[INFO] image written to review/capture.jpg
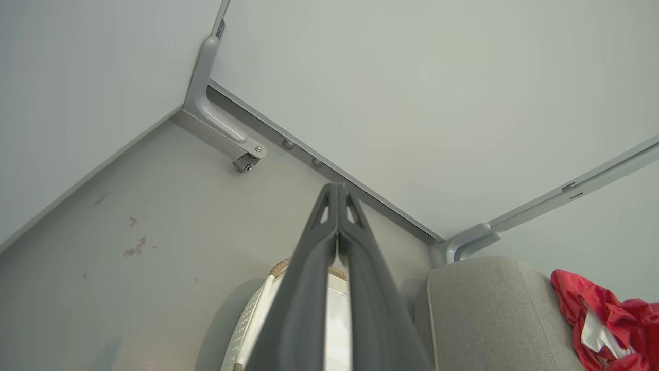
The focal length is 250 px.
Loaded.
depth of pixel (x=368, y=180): 0.791 meters.
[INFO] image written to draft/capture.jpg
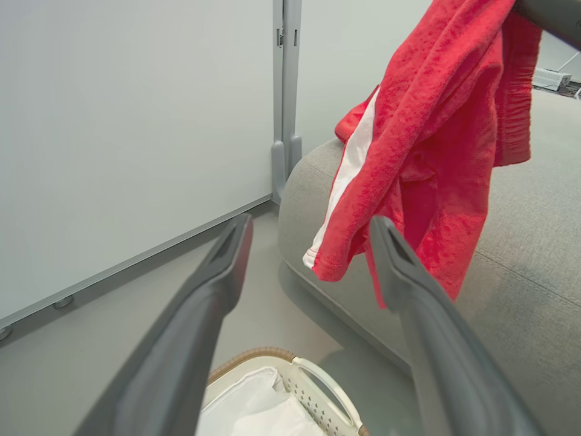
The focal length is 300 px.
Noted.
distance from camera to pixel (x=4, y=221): 0.460 meters.
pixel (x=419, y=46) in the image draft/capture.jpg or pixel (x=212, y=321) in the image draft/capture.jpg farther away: Pixel (x=419, y=46) in the image draft/capture.jpg.
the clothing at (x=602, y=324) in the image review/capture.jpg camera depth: 0.404 meters.
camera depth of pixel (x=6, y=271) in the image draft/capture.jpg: 0.495 meters.
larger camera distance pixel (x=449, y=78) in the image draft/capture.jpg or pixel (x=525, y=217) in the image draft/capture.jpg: Pixel (x=525, y=217) in the image draft/capture.jpg.
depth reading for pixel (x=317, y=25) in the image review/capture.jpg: 0.528 meters.
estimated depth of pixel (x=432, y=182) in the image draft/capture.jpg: 0.233 meters.
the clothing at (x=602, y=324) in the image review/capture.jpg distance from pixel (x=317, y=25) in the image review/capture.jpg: 0.783 meters.
